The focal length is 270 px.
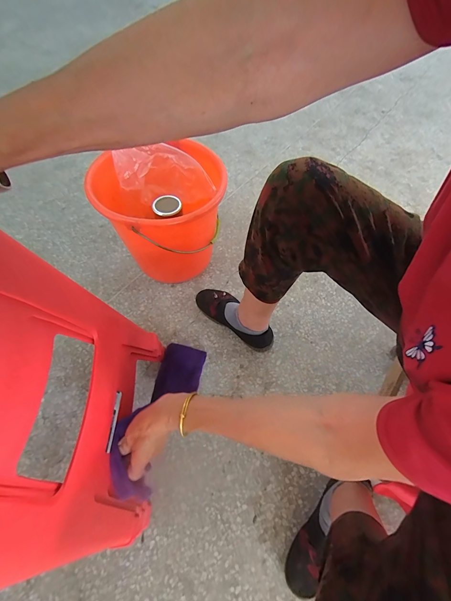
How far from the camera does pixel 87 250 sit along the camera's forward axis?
856mm

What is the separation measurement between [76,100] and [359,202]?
12.70 inches

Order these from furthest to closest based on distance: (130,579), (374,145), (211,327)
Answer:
(374,145), (211,327), (130,579)

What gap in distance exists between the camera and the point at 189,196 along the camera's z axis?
2.491ft

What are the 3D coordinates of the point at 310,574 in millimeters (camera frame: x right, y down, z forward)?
(150, 482, 477)

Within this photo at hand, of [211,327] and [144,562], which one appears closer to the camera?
[144,562]

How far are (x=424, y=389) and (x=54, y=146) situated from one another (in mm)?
297

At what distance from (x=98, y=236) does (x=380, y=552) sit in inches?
37.64

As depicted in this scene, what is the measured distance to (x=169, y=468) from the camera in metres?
0.58

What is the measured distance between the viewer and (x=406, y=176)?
1056mm

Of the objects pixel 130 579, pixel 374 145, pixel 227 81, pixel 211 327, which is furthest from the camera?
pixel 374 145

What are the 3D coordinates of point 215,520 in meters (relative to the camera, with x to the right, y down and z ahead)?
(-0.020, 0.440, 0.541)

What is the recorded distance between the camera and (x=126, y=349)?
466mm

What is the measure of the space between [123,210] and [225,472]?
66.9 cm

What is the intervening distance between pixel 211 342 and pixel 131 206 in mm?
414

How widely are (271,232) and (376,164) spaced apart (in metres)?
0.99

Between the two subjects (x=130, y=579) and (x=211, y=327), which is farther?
(x=211, y=327)

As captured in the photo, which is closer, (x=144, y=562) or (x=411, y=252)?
(x=411, y=252)

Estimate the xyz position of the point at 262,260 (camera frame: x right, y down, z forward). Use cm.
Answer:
(5.9, -6.5, 43.5)

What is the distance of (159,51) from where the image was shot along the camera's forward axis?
0.518 feet

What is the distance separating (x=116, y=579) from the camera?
50.0cm

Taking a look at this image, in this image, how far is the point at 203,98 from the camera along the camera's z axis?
0.17 meters

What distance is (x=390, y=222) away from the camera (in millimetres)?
358
